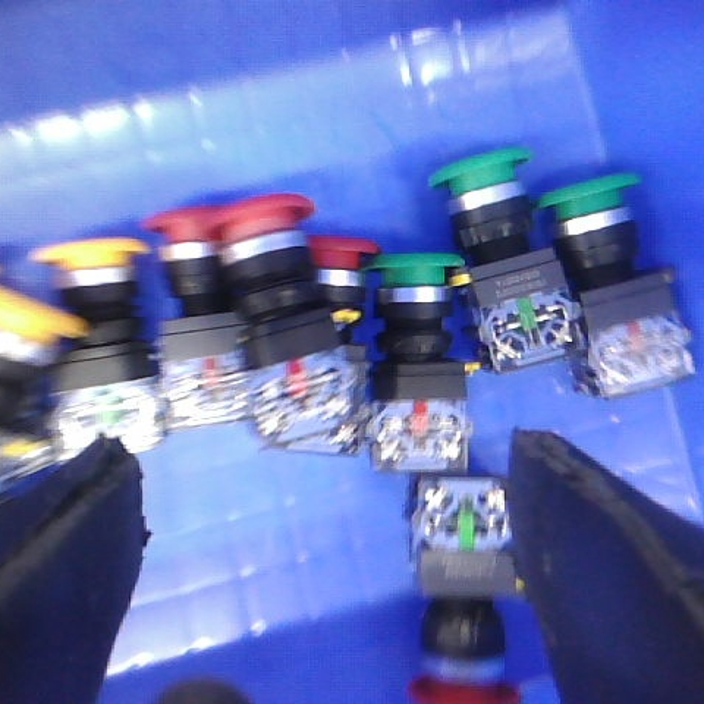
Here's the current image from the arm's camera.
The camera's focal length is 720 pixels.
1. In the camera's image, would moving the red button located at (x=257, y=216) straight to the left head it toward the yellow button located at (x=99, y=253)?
yes
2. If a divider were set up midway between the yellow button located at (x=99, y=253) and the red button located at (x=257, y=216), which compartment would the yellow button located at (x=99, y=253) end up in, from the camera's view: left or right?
left
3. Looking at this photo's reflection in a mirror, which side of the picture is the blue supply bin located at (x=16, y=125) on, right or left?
right
